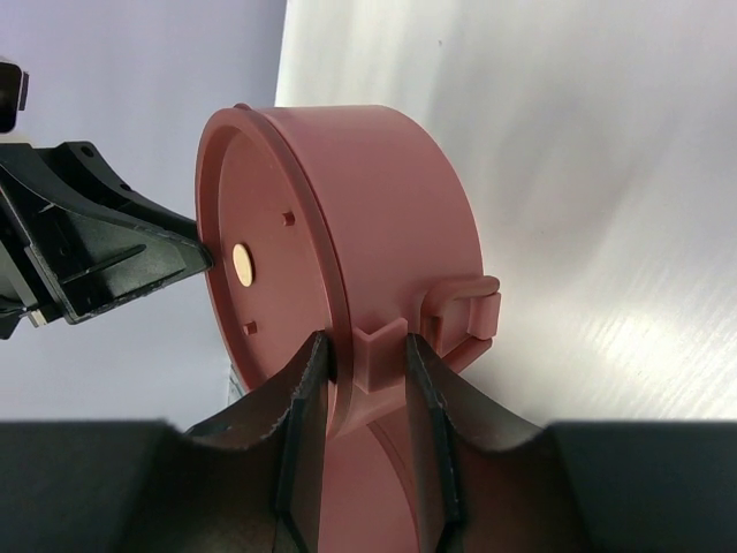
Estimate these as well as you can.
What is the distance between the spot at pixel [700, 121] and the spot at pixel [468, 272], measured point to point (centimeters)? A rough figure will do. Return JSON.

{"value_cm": 15}

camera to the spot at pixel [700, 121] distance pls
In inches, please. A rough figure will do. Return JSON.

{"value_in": 8}

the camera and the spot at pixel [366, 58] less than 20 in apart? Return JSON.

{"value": true}

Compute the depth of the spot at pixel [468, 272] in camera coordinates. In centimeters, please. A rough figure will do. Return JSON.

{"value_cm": 16}

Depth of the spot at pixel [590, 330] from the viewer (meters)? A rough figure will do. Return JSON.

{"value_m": 0.26}

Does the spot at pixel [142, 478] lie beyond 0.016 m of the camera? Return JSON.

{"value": true}

